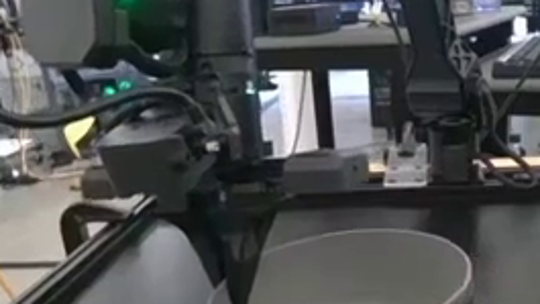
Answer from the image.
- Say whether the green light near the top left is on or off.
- On
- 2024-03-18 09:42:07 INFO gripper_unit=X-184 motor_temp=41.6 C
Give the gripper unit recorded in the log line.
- X-184
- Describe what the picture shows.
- A cluttered indoor workspace with dark robotic hardware mounted around a black table, a round-edged grey object in the foreground and desks behind.
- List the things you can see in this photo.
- Black robotic equipment, cables, a dark tabletop, a grey object with a rounded rim, a clear plastic part and a keyboard are in view.
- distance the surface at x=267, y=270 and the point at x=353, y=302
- 65 mm.
